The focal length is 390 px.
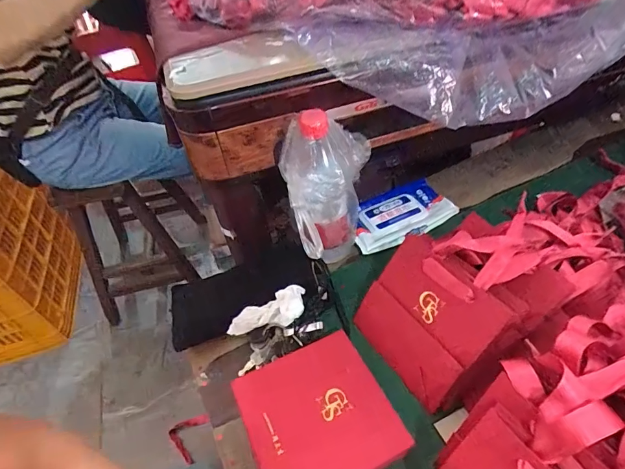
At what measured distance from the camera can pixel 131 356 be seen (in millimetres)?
1045

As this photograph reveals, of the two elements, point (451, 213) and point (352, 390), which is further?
point (451, 213)

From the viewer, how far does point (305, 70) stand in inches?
16.98

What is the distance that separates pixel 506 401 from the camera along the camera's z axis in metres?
0.310

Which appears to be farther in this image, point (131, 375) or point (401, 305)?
point (131, 375)

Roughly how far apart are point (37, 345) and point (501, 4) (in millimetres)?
1245

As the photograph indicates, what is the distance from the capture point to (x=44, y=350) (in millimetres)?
1061

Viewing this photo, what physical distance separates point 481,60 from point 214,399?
1.636ft

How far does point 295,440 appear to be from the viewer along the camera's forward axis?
0.382m

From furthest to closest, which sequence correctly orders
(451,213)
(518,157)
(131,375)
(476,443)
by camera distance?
(131,375), (518,157), (451,213), (476,443)

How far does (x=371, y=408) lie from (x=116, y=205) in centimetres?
103.3

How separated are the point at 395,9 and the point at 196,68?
0.807 feet

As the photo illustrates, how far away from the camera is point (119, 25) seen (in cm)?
140.8

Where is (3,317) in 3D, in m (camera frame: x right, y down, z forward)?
(-0.755, 0.202, 0.957)

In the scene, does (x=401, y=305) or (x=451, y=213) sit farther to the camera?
(x=451, y=213)

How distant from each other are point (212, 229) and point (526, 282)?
120.3 cm

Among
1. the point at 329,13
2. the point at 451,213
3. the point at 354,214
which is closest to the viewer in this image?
the point at 329,13

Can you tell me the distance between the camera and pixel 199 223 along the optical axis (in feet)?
4.650

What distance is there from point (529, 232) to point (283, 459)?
0.348 m

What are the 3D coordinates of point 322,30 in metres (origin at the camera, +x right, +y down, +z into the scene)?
(0.011, -0.228, 0.437)

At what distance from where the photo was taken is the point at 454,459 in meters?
0.325

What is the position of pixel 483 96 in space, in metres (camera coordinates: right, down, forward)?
(0.184, -0.148, 0.421)

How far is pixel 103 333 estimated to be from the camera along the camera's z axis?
108.1 cm
